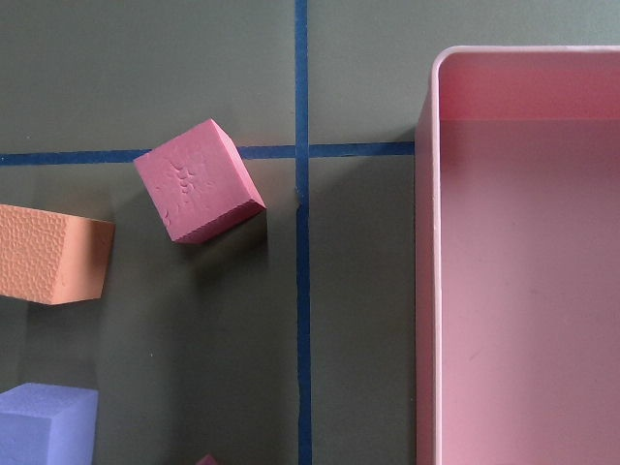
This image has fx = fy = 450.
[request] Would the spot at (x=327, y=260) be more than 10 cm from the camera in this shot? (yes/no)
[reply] yes
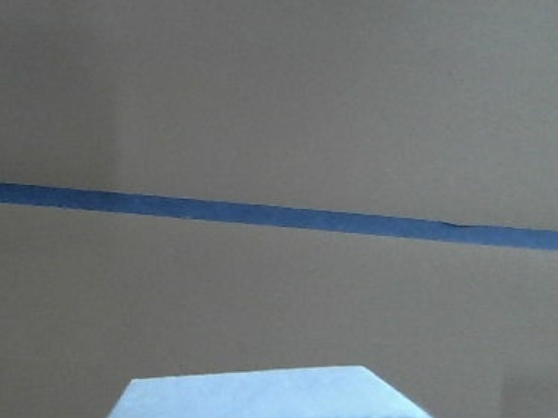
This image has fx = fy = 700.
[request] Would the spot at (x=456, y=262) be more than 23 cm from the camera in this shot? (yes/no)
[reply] yes
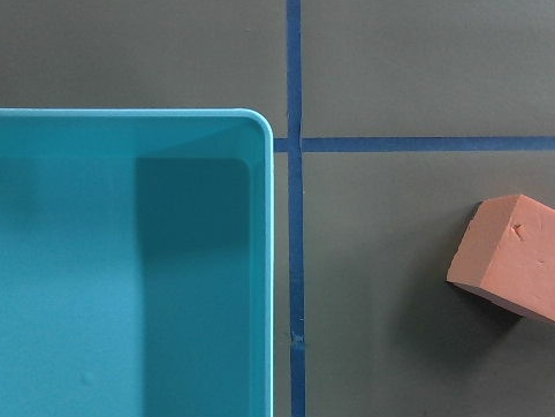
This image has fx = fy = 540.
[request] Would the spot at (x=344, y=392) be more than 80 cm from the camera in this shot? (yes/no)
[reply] no
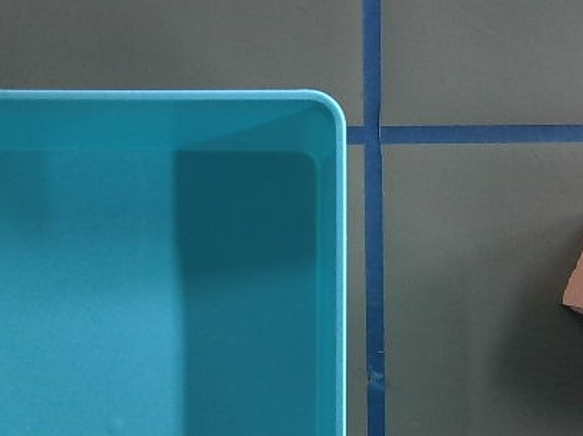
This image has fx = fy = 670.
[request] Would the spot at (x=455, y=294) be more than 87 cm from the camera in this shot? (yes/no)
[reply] no
